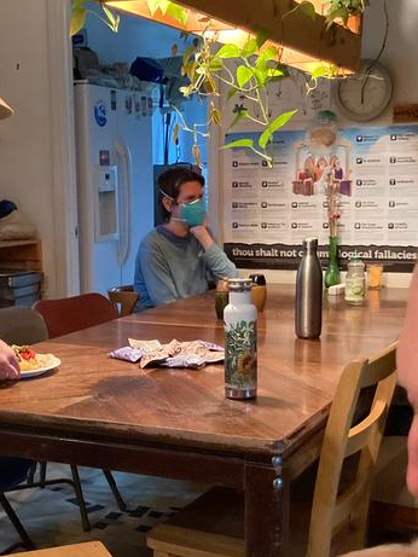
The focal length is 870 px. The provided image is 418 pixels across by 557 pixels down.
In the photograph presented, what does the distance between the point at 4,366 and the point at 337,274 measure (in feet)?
7.78

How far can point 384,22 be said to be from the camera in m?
4.54

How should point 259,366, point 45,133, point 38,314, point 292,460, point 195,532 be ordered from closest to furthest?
point 292,460
point 195,532
point 259,366
point 38,314
point 45,133

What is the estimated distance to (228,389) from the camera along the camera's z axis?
2.12 m

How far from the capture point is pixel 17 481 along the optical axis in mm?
2656

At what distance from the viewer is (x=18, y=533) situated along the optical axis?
3.36 metres

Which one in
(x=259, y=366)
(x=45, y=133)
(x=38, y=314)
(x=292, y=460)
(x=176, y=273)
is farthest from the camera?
(x=45, y=133)

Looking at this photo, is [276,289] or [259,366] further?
[276,289]

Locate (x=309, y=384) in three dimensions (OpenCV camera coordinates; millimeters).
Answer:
(264, 280, 2295)

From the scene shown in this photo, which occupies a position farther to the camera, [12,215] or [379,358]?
[12,215]

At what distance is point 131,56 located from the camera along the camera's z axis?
710cm

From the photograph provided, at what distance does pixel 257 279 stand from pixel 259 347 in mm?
862

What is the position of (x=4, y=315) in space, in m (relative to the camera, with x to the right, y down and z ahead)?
(-0.72, 0.13, 3.03)

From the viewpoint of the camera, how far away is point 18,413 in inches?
76.6

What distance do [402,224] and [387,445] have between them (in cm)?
180

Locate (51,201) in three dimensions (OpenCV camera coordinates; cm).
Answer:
(-99, -48, 550)

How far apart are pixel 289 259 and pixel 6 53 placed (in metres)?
2.25

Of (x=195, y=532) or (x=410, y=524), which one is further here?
(x=410, y=524)

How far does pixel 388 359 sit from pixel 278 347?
71 cm

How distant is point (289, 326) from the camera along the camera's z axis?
3.29 meters

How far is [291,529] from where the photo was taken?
2275 millimetres

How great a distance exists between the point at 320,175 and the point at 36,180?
1.85 m

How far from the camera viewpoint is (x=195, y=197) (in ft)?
14.6
